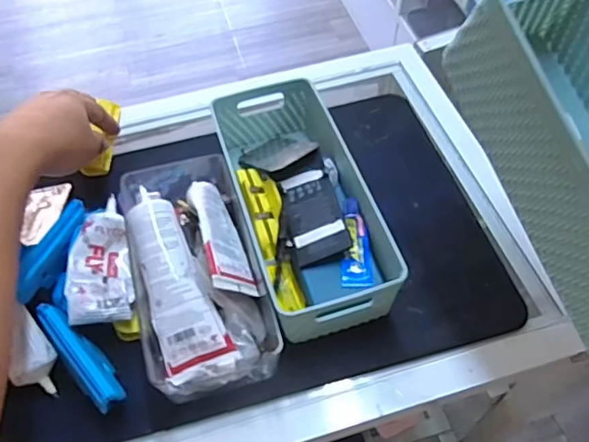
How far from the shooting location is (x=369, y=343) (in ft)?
1.470

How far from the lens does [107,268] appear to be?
453mm

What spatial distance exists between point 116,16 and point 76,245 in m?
2.225

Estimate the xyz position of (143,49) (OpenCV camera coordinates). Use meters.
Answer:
(-0.622, -0.708, 2.229)

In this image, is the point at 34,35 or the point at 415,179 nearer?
the point at 415,179

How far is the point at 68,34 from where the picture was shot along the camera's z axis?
234.7 cm

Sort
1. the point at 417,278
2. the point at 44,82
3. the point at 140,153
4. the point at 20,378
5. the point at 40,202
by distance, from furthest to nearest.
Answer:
the point at 44,82 → the point at 140,153 → the point at 40,202 → the point at 417,278 → the point at 20,378

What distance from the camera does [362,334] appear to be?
0.448 meters

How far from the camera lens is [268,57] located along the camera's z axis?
2.229m

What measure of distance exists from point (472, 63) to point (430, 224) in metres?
0.209

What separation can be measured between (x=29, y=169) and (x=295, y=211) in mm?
208

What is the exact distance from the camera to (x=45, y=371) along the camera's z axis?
42.2 centimetres

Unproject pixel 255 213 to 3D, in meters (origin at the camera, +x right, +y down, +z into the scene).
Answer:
(-0.034, -0.006, 0.482)

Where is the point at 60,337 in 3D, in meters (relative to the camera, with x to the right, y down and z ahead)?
(-0.178, 0.089, 0.411)

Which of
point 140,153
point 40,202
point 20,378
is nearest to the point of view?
point 20,378

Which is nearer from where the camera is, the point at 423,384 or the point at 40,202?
the point at 423,384

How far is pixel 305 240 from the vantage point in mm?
450

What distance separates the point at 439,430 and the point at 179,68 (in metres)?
1.793

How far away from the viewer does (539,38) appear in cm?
37.7

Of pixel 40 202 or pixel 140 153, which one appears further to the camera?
pixel 140 153

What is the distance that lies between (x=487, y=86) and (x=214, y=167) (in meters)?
0.273

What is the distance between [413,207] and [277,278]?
0.152m

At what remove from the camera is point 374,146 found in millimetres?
564
